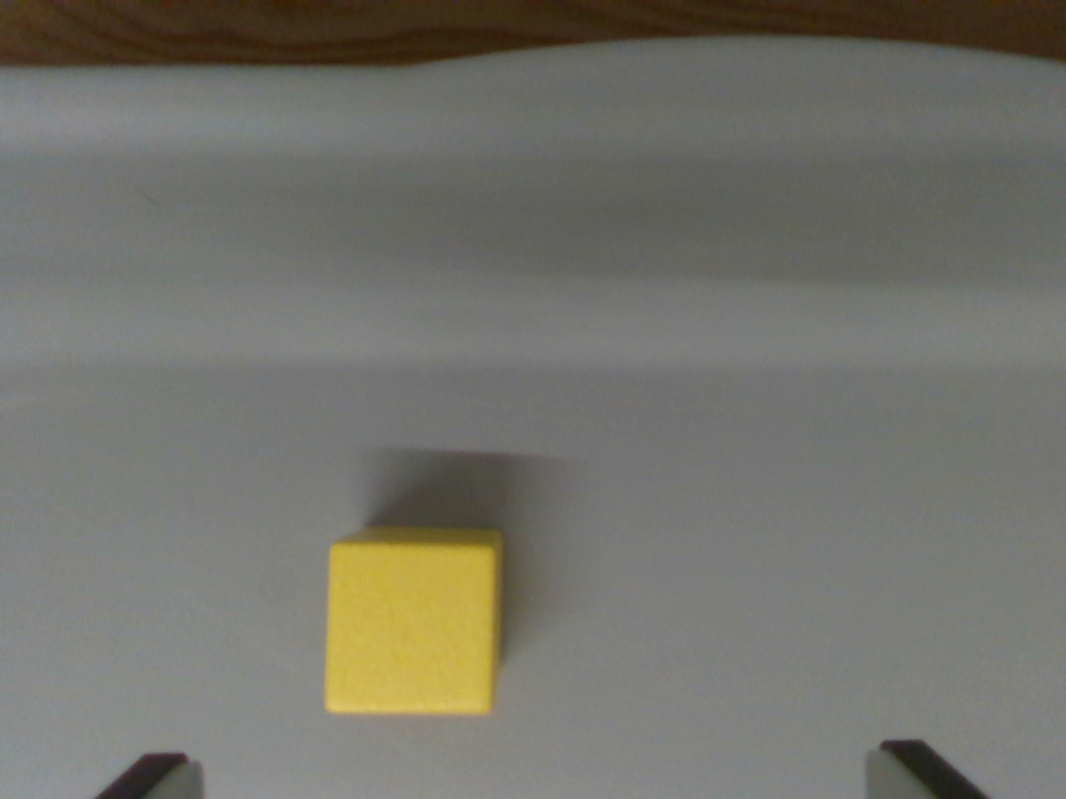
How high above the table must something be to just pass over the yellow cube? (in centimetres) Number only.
4.8
